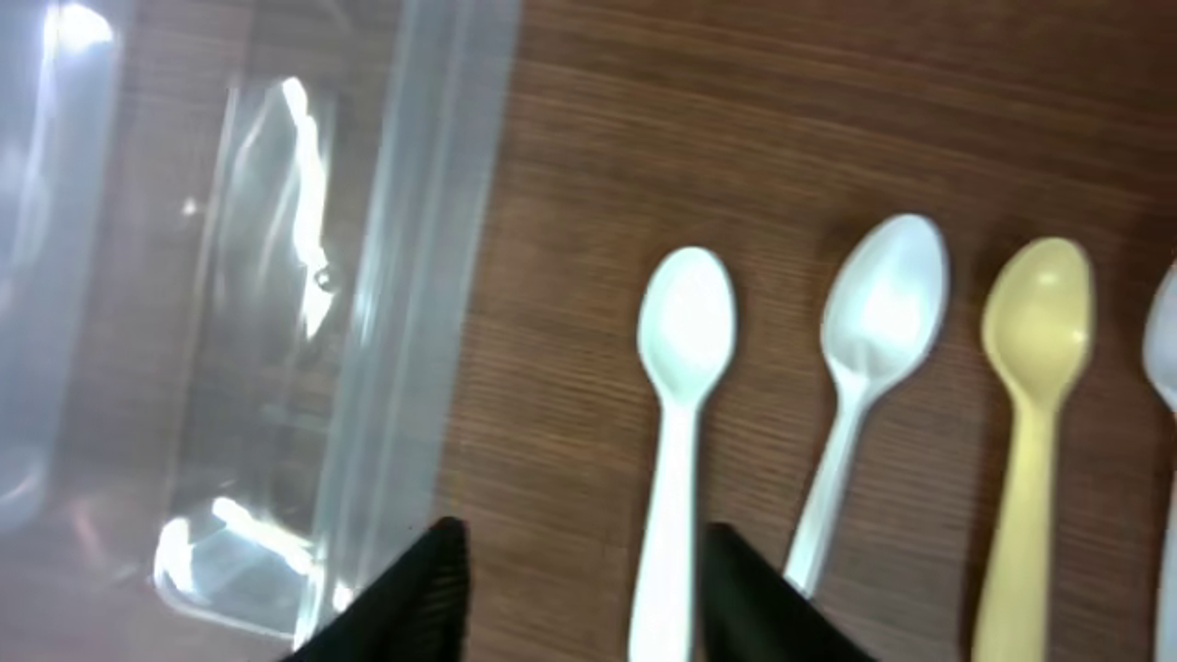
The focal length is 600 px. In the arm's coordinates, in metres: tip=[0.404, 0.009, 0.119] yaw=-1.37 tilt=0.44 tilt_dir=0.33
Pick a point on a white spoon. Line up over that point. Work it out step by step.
White spoon: at (889, 295)
Spot straight below the gripper: (605, 423)
Error right in the image: about 0.095 m
Error up in the image: about 0.047 m
Image right, in the arm's axes = (cos(yaw), sin(yaw)) = (cos(-1.37), sin(-1.37)) = (0.199, -0.980)
Image up, in the arm's axes = (-sin(yaw), cos(yaw)) = (0.980, 0.199)
Move = error right * image right + error up * image up = 0.095 * (0.199, -0.980) + 0.047 * (0.980, 0.199) = (0.065, -0.084) m
Goal = tip + move = (0.404, 0.009) + (0.065, -0.084) = (0.469, -0.075) m
Length of the move = sqrt(0.065^2 + (-0.084)^2) = 0.106 m
Already lined up (within 0.02 m)? 0.106 >= 0.02, so no
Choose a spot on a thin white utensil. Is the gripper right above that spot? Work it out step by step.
Thin white utensil: at (1163, 320)
Spot straight below the gripper: (605, 423)
Error right in the image: about 0.184 m
Error up in the image: about 0.039 m
Image right, in the arm's axes = (cos(yaw), sin(yaw)) = (cos(-1.37), sin(-1.37)) = (0.199, -0.980)
Image up, in the arm's axes = (-sin(yaw), cos(yaw)) = (0.980, 0.199)
Move = error right * image right + error up * image up = 0.184 * (0.199, -0.980) + 0.039 * (0.980, 0.199) = (0.075, -0.173) m
Goal = tip + move = (0.404, 0.009) + (0.075, -0.173) = (0.479, -0.164) m
Length of the move = sqrt(0.075^2 + (-0.173)^2) = 0.189 m
Lined up (within 0.02 m)? 0.189 >= 0.02, so no
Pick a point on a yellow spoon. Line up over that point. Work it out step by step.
Yellow spoon: at (1036, 328)
Spot straight below the gripper: (605, 423)
Error right in the image: about 0.145 m
Error up in the image: about 0.037 m
Image right, in the arm's axes = (cos(yaw), sin(yaw)) = (cos(-1.37), sin(-1.37)) = (0.199, -0.980)
Image up, in the arm's axes = (-sin(yaw), cos(yaw)) = (0.980, 0.199)
Move = error right * image right + error up * image up = 0.145 * (0.199, -0.980) + 0.037 * (0.980, 0.199) = (0.065, -0.135) m
Goal = tip + move = (0.404, 0.009) + (0.065, -0.135) = (0.469, -0.126) m
Length of the move = sqrt(0.065^2 + (-0.135)^2) = 0.150 m
Already lined up (within 0.02 m)? 0.150 >= 0.02, so no
